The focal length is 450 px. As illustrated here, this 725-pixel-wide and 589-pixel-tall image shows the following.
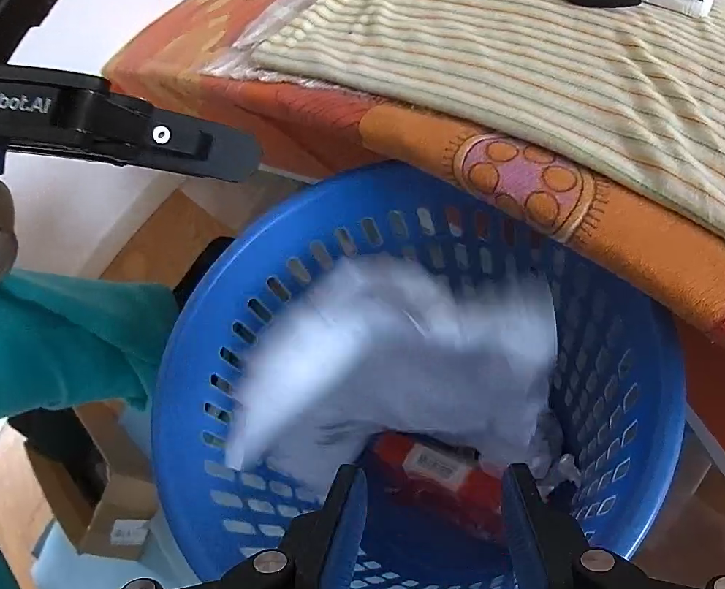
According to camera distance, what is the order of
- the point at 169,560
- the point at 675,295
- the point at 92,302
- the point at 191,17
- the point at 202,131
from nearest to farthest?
1. the point at 675,295
2. the point at 202,131
3. the point at 92,302
4. the point at 169,560
5. the point at 191,17

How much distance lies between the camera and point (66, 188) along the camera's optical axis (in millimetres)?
695

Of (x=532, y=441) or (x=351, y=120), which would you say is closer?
(x=351, y=120)

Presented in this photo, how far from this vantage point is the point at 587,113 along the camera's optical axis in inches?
5.70

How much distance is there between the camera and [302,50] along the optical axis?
236mm

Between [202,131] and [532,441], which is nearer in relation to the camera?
[202,131]

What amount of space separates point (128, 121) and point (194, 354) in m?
0.156

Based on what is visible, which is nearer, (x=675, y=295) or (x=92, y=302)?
(x=675, y=295)

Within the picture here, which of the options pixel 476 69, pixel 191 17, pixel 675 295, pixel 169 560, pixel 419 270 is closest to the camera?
pixel 675 295

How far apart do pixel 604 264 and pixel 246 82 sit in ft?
0.784

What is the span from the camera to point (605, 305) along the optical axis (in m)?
0.200

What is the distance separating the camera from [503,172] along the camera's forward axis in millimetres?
148

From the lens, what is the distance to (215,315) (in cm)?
25.4

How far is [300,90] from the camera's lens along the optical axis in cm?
22.4

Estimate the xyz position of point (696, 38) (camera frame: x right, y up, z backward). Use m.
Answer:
(0.150, 0.134, -0.147)

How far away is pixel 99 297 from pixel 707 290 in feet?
1.515

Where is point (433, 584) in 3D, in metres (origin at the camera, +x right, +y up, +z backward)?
(0.047, -0.213, -0.280)

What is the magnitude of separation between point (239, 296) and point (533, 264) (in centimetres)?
17.5

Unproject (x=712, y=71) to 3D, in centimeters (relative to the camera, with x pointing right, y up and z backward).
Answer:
(14.4, 10.6, -13.5)

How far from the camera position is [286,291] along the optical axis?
0.287 meters

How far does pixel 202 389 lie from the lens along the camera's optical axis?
0.242 metres

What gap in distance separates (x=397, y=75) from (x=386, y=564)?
1.077 ft

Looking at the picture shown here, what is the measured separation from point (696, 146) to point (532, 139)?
61mm
